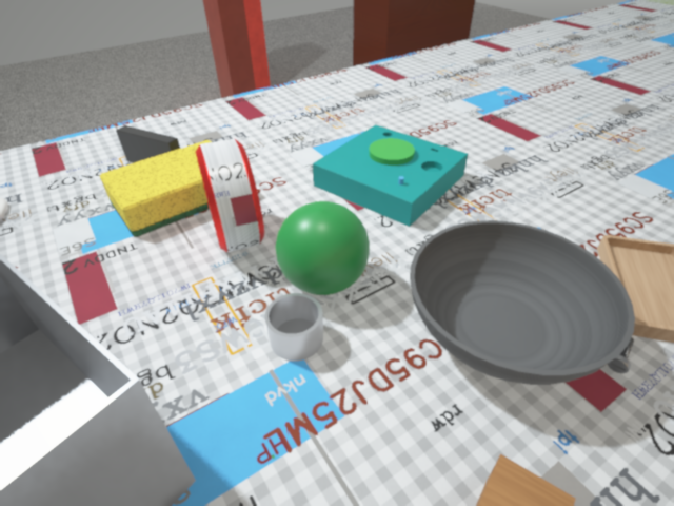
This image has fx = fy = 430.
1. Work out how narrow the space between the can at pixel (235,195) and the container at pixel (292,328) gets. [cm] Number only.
6
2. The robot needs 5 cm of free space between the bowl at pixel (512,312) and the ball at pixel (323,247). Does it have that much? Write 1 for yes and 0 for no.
0
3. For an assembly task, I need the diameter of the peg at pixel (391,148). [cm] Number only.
4
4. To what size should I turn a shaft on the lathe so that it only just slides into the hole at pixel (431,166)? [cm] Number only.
2
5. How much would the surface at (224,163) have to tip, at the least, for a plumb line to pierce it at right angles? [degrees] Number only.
25
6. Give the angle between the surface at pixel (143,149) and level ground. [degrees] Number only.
90
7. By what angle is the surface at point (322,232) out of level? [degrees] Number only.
33
